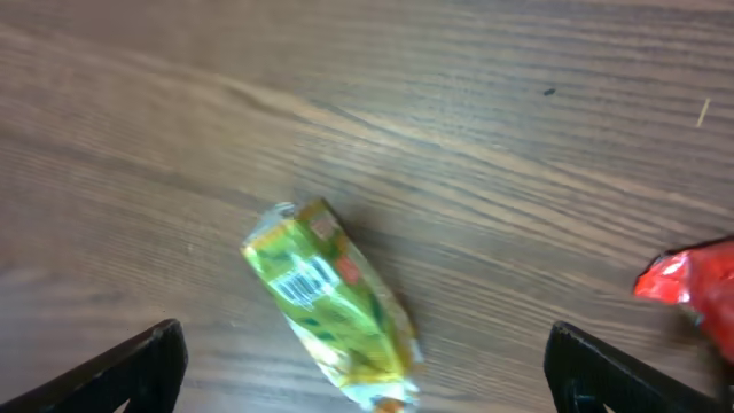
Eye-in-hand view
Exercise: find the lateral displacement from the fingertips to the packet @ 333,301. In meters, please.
Close to 0.016 meters left.
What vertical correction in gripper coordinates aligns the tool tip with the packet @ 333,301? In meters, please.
You'd move 0.055 meters down.
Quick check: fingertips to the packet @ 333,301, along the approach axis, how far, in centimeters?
The packet @ 333,301 is 8.3 centimeters ahead.
